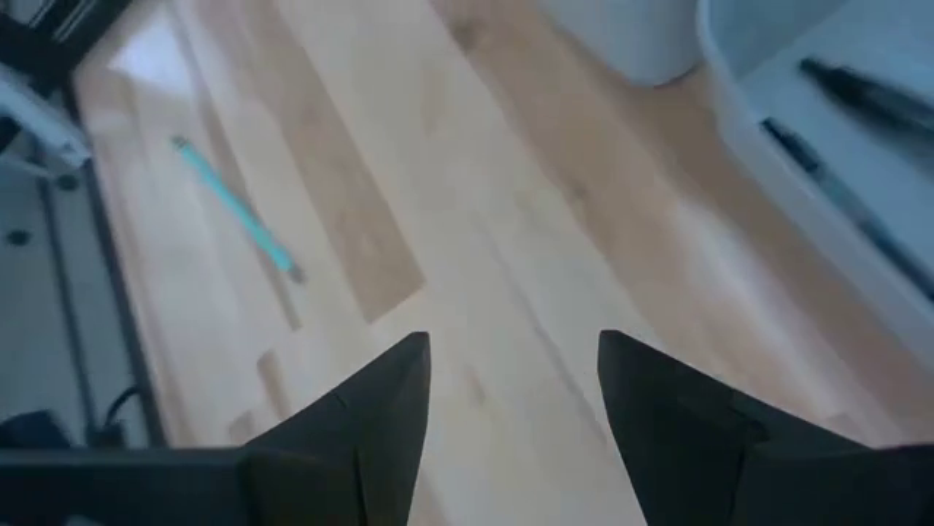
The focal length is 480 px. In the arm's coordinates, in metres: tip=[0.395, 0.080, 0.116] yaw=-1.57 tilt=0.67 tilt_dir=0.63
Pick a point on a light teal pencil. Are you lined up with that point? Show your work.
Light teal pencil: pixel (196, 159)
Going straight down, the gripper lands at: (604, 347)
Offset right in the picture: about -0.298 m
Offset up in the picture: about 0.139 m
Picture right, in the arm's axes = (cos(yaw), sin(yaw)) = (cos(-1.57), sin(-1.57)) = (0.001, -1.000)
Picture up, in the arm's axes = (-sin(yaw), cos(yaw)) = (1.000, 0.001)
Move = offset right * picture right + offset up * picture up = -0.298 * (0.001, -1.000) + 0.139 * (1.000, 0.001) = (0.139, 0.298) m
Goal = tip + move = (0.395, 0.080) + (0.139, 0.298) = (0.534, 0.378) m
Length of the move = sqrt(0.139^2 + 0.298^2) = 0.329 m
Lined up (within 0.02 m)? 0.329 >= 0.02, so no
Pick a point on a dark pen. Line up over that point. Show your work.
Dark pen: pixel (841, 196)
Going straight down, the gripper lands at: (604, 347)
Offset right in the picture: about 0.096 m
Offset up in the picture: about 0.060 m
Picture right, in the arm's axes = (cos(yaw), sin(yaw)) = (cos(-1.57), sin(-1.57)) = (0.001, -1.000)
Picture up, in the arm's axes = (-sin(yaw), cos(yaw)) = (1.000, 0.001)
Move = offset right * picture right + offset up * picture up = 0.096 * (0.001, -1.000) + 0.060 * (1.000, 0.001) = (0.060, -0.096) m
Goal = tip + move = (0.395, 0.080) + (0.060, -0.096) = (0.455, -0.016) m
Length of the move = sqrt(0.060^2 + (-0.096)^2) = 0.113 m
Lined up before the move (within 0.02 m)? 0.113 >= 0.02, so no
